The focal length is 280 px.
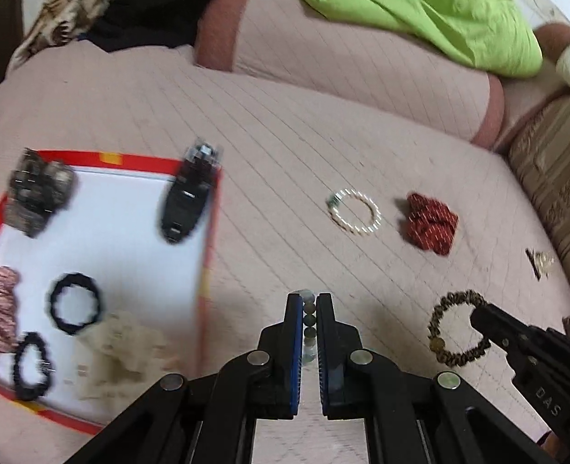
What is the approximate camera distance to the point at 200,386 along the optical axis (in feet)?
0.243

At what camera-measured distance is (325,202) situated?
13.12 inches

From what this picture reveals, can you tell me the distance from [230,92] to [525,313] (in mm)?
601

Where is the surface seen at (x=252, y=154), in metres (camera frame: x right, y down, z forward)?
(-0.043, -0.099, 0.352)

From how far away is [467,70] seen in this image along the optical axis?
493 millimetres

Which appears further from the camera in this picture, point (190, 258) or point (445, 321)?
point (445, 321)

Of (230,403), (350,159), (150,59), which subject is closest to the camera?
(230,403)

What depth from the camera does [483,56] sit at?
448 mm

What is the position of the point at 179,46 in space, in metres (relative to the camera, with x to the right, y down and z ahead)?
(-0.254, -0.420, 0.513)

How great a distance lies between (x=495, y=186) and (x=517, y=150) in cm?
22.8

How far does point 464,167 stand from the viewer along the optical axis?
48.3 cm

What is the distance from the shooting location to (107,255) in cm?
22.0

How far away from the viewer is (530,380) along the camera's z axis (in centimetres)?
8.9

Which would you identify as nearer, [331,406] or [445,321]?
[331,406]

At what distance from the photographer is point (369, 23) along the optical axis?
0.442m

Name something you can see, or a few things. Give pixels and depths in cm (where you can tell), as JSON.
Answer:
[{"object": "black clip", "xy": [187, 198], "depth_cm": 24.5}, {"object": "red-rimmed white tray", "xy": [213, 216], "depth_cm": 27.3}, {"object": "pink bolster", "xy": [349, 56], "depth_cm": 48.6}, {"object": "red scrunchie", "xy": [429, 223], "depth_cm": 31.9}, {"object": "white bead bracelet", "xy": [355, 211]}, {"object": "pale bead bracelet", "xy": [308, 323]}]

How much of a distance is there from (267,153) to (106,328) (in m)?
0.282

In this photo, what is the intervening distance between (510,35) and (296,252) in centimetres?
73.5
